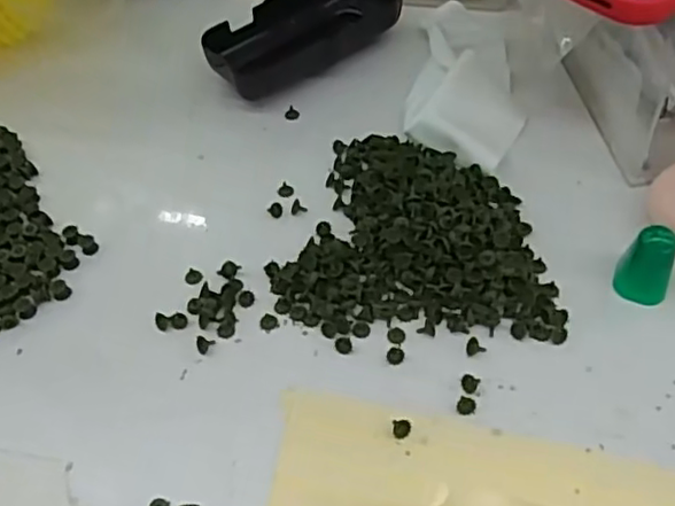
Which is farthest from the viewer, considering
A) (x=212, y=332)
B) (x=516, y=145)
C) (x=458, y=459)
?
(x=516, y=145)

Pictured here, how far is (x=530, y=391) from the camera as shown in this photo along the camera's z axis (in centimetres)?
27.3

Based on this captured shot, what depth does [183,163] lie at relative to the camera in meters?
0.362

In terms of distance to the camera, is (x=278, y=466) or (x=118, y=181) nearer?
(x=278, y=466)

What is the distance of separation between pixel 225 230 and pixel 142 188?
5.3cm

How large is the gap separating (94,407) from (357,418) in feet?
0.327

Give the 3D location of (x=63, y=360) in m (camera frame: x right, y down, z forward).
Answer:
(-0.109, 0.043, 0.291)

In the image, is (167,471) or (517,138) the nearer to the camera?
(167,471)

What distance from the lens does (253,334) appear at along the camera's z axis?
0.970 feet

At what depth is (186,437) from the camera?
0.880 feet

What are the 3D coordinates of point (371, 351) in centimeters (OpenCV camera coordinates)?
(1.3, 3.8, 28.6)

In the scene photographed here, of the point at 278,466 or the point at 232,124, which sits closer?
the point at 278,466

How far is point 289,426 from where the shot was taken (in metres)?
0.269

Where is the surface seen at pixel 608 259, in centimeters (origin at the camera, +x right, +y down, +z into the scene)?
(11.4, 0.3, 30.8)

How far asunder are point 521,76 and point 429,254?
14.0cm

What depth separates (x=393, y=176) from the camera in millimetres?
327

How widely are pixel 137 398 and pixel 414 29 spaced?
253 mm

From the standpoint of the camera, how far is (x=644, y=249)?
0.936 feet

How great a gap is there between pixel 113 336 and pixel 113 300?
0.064 ft

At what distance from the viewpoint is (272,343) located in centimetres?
29.2

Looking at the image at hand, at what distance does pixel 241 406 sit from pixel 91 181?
0.145 m

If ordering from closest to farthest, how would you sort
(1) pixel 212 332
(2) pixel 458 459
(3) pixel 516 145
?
(2) pixel 458 459 → (1) pixel 212 332 → (3) pixel 516 145

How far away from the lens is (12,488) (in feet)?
0.849
